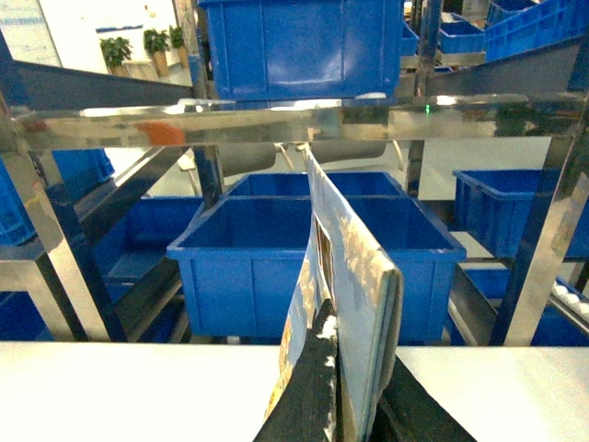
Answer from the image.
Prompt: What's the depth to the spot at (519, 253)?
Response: 49.6 cm

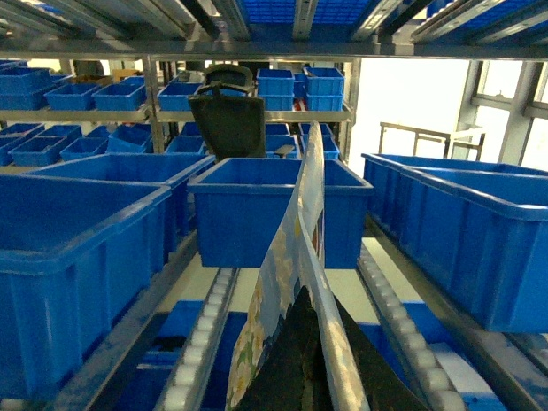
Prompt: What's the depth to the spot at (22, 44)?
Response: 95.3 cm

